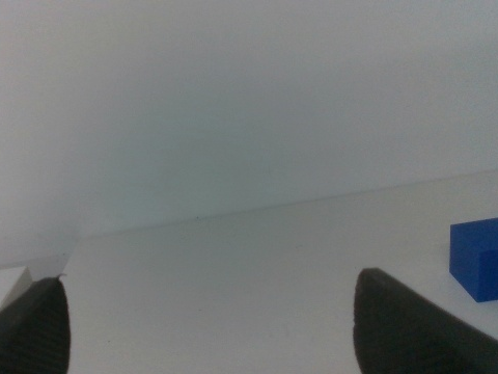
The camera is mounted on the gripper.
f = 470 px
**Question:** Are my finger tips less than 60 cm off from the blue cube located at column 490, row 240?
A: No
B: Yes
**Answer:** B

